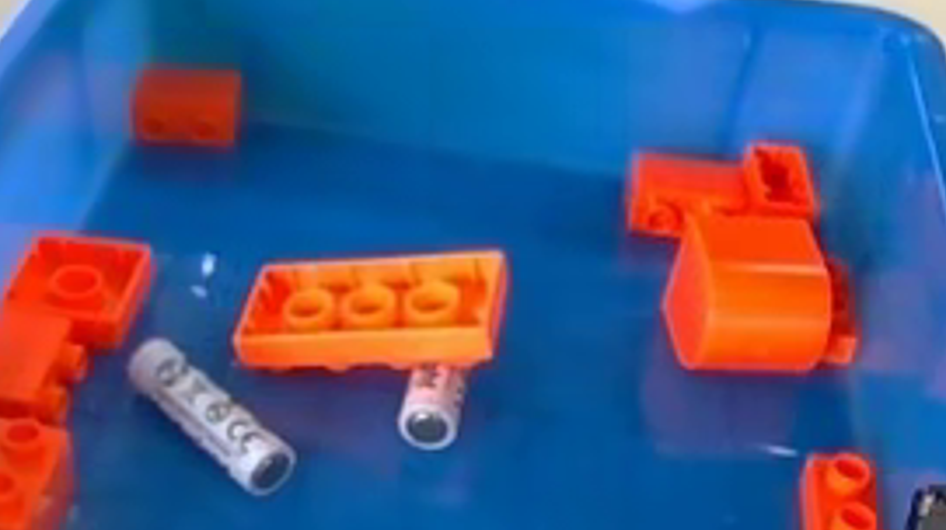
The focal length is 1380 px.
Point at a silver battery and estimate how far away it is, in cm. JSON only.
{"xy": [260, 462], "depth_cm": 29.8}
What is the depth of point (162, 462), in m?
0.311
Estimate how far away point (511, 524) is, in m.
0.303
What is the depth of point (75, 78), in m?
0.365
